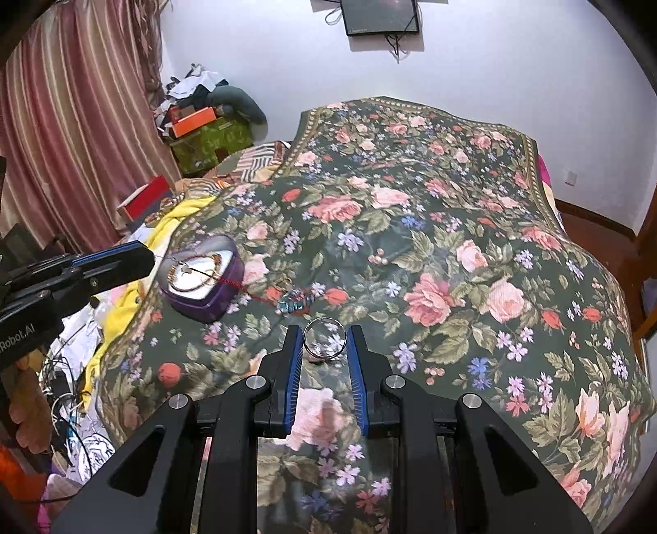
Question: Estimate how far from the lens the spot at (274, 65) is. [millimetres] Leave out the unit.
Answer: 1220

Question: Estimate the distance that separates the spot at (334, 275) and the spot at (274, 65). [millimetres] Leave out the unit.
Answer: 1671

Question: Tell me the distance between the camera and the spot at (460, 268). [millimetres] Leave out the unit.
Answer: 221

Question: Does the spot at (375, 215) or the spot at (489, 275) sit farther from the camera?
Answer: spot at (375, 215)

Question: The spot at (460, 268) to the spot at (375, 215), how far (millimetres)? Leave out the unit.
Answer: 111

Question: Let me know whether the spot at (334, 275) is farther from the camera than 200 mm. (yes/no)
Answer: Yes

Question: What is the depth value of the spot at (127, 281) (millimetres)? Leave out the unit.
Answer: 107

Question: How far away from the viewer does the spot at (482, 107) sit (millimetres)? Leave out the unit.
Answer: 974

